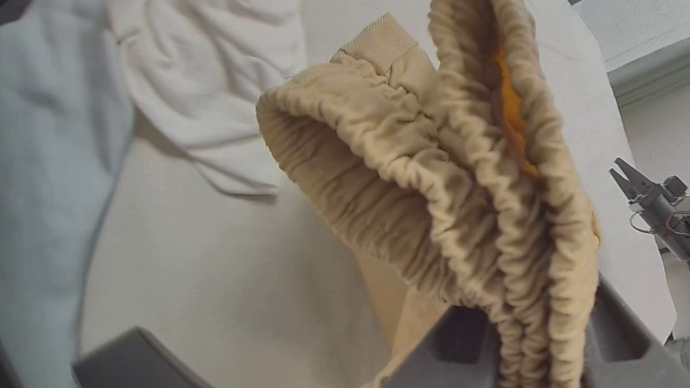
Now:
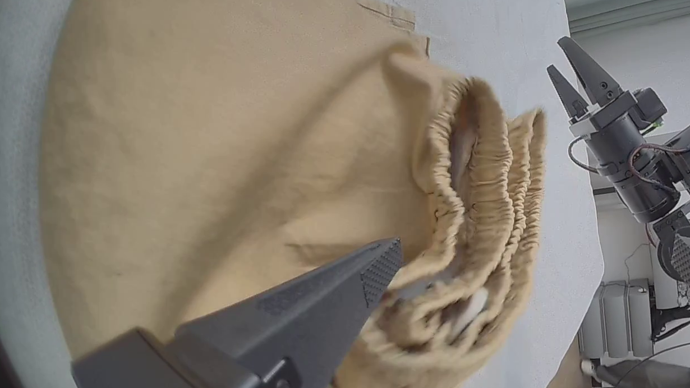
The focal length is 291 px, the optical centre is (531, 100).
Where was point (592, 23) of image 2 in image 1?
[645, 90]
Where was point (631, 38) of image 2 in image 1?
[682, 97]
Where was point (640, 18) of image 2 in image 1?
[687, 78]
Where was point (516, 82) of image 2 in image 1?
[592, 174]
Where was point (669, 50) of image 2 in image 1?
out of view
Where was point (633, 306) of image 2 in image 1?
out of view
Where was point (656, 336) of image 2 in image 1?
out of view
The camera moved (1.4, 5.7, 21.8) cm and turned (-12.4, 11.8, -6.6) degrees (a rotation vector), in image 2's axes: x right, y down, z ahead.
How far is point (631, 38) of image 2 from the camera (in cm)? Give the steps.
Same point in image 1: (682, 97)
Lens distortion: too large to triangulate
Depth by eye ≈ 187.1 cm
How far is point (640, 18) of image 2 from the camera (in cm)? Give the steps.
Same point in image 1: (687, 78)
Lens distortion: too large to triangulate
Depth by eye ≈ 177.6 cm
